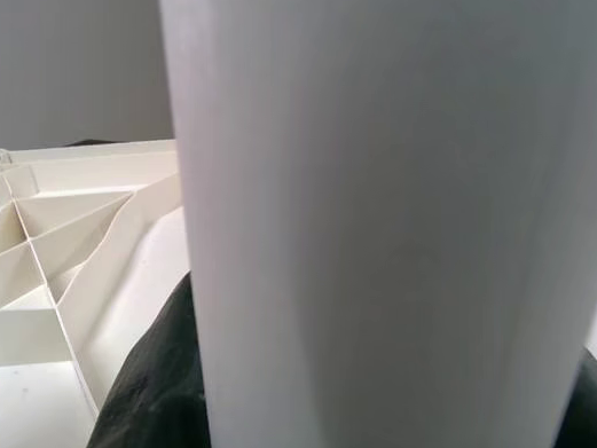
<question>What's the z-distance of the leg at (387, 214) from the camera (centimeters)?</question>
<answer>4.7</answer>
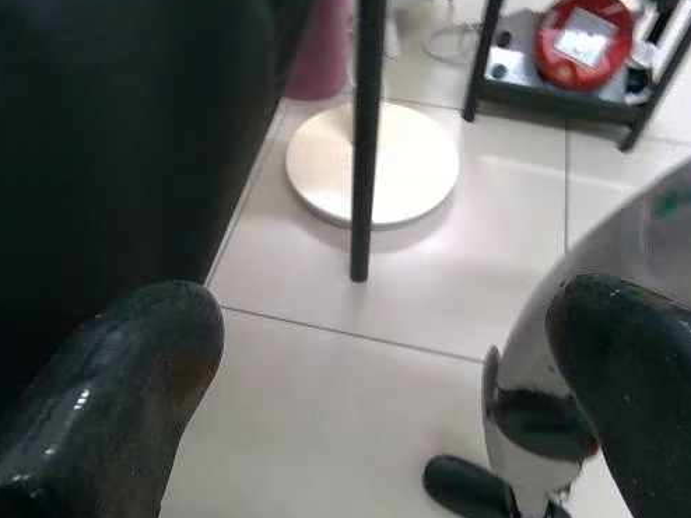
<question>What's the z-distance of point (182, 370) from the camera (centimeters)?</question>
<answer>8.3</answer>
